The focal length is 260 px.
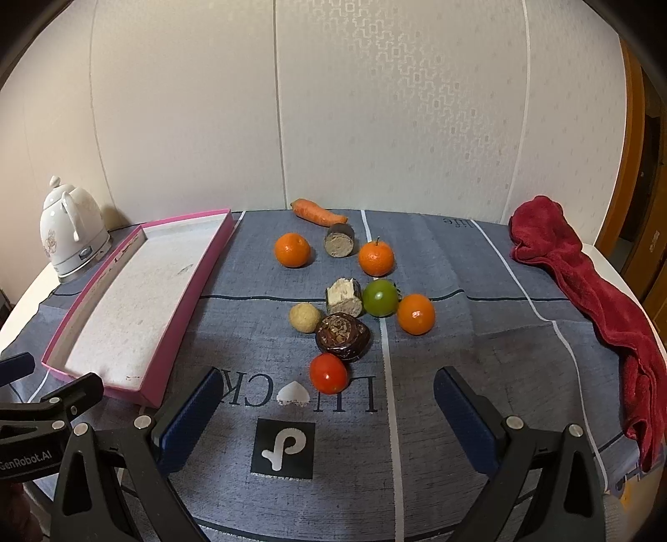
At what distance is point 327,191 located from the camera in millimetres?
388

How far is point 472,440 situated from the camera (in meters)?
0.066

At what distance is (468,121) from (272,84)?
29.7cm

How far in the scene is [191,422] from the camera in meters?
0.072

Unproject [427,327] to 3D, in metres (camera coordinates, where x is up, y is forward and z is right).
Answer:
(-0.031, 0.204, 0.084)

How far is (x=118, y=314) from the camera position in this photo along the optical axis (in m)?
0.236

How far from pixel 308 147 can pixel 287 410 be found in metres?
0.347

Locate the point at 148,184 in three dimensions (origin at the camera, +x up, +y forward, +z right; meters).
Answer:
(0.204, 0.370, -0.344)

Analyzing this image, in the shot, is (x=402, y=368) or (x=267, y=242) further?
(x=267, y=242)

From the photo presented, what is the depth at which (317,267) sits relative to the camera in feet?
0.961

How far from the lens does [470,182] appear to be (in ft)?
1.160

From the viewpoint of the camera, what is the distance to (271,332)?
22.2 centimetres

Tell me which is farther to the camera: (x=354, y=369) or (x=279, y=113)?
(x=279, y=113)

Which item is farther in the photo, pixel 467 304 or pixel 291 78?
pixel 291 78

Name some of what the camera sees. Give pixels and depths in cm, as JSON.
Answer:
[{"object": "tomato", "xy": [328, 373], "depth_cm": 17.0}, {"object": "cloth", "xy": [458, 334], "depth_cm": 21.0}, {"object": "tray", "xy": [187, 300], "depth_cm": 22.4}]

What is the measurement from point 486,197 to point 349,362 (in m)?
0.382

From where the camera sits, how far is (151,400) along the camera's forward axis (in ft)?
0.488

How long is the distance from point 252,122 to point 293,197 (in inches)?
5.71
